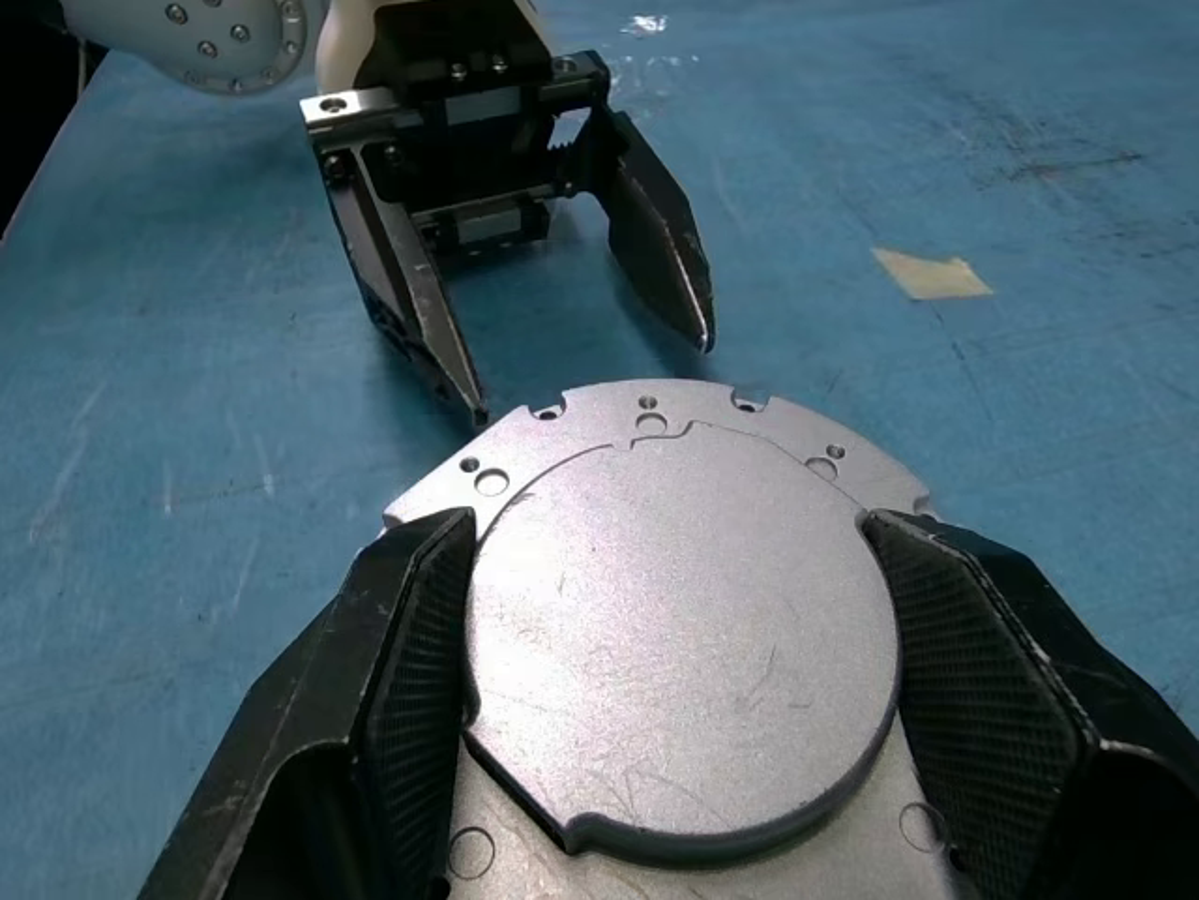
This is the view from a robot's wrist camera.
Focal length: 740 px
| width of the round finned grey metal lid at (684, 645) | 52 millimeters |
